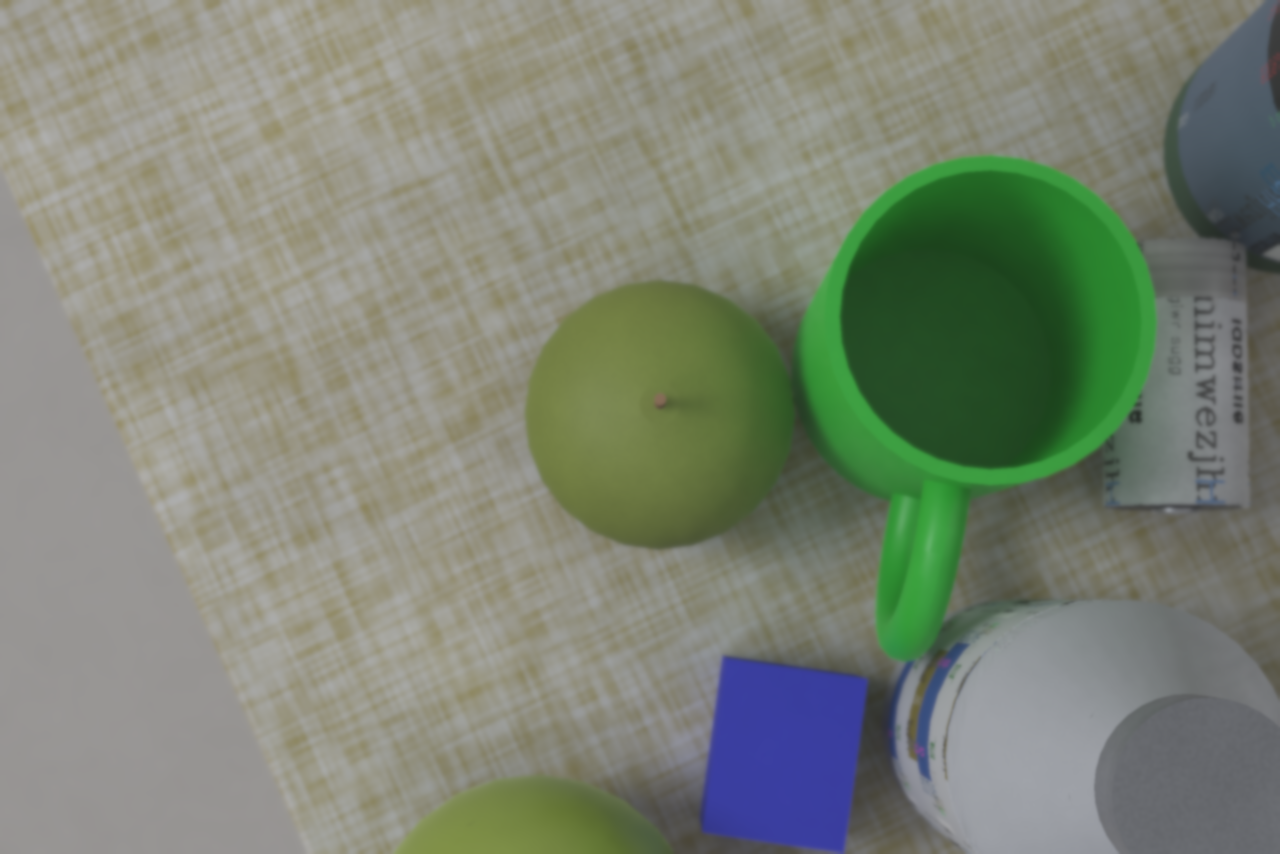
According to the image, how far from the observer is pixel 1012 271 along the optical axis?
497 mm

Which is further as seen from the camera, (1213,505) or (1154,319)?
(1213,505)

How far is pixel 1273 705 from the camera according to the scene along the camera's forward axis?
0.37 meters

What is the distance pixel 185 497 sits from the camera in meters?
0.51

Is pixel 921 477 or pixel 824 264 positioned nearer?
pixel 921 477

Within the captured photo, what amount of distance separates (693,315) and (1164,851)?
18.1 centimetres

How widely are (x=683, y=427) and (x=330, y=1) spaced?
0.15 meters

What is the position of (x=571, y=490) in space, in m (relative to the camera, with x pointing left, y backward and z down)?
(0.015, -0.464, 0.014)

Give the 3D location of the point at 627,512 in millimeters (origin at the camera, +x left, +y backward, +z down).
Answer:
(3, -460, 19)

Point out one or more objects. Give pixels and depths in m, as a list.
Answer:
- block (782, 754): 0.471 m
- mug (968, 358): 0.505 m

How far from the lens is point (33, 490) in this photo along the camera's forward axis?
1133mm

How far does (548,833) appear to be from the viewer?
44.3 cm

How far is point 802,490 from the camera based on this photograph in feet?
1.66

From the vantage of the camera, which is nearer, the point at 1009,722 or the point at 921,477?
the point at 1009,722

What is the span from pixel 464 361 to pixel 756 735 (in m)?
0.12

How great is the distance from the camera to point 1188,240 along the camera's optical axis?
47.8 cm

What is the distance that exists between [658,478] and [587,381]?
0.03 metres

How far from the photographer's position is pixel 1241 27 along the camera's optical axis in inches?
18.26
